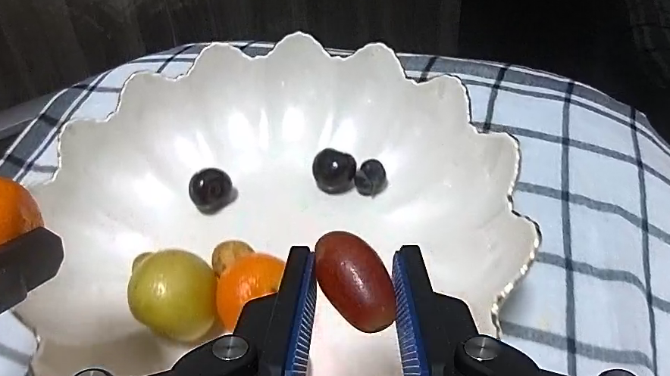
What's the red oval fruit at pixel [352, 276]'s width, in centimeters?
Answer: Around 1.7 centimeters, I'd say.
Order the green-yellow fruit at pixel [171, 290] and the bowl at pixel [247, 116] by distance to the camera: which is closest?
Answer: The green-yellow fruit.
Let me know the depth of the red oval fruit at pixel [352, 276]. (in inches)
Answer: Estimated at 4.5 inches.
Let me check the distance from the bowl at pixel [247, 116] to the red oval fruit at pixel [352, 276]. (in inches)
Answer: Looks like 9.5 inches.
